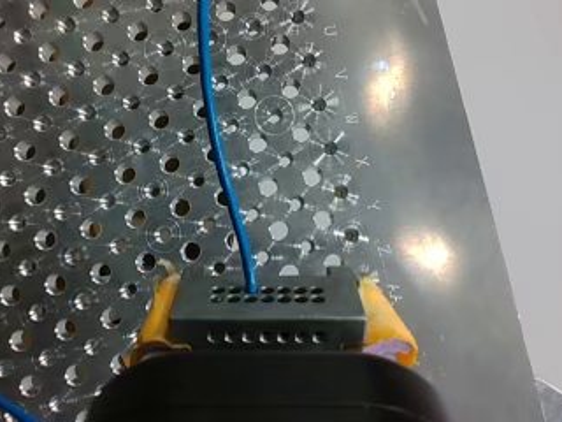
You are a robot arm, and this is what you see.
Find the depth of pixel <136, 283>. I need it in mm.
227 mm
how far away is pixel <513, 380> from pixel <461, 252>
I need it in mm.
59 mm
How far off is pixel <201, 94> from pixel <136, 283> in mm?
88 mm
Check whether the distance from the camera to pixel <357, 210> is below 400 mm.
Yes
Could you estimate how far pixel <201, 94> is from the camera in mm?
235 mm
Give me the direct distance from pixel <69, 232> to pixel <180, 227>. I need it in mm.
48 mm
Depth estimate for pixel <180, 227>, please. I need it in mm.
230 mm
